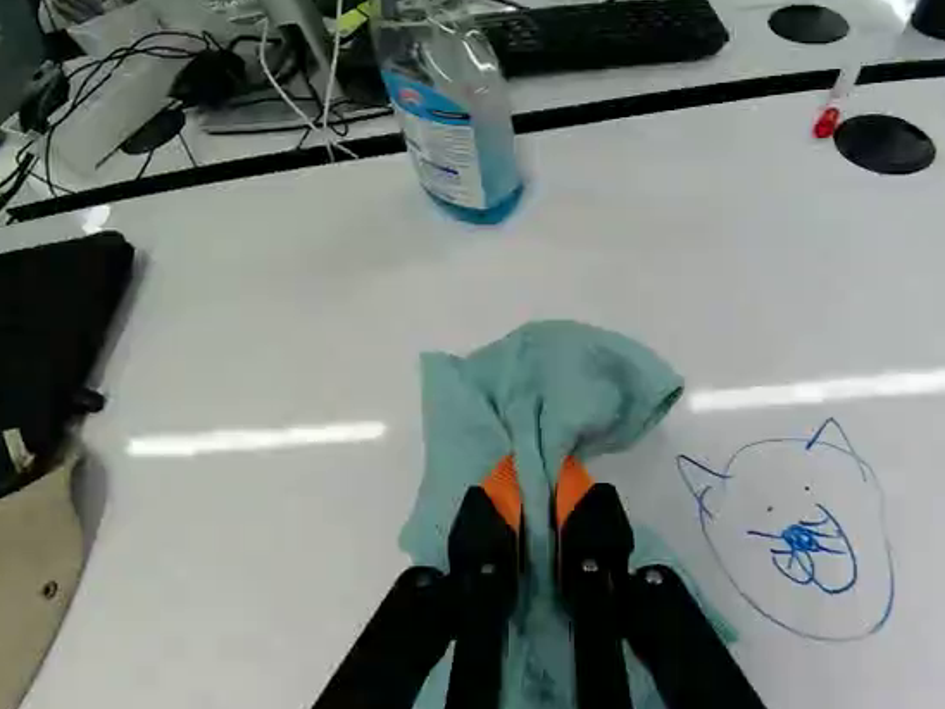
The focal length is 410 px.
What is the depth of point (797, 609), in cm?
23.3
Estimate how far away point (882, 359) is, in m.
0.294
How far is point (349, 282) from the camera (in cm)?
37.5
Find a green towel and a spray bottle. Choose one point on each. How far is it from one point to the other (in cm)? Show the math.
Green towel: at (563, 378), depth ~ 19.3 cm
Spray bottle: at (459, 118), depth ~ 30.7 cm
Difference in the image plane ~ 21.3 cm
Depth difference = 30.7 - 19.3 = 11.4 cm
Distance = sqrt(difference in the image plane**2 + depth difference**2) = sqrt(21.3**2 + 11.4**2) = 24.2 cm
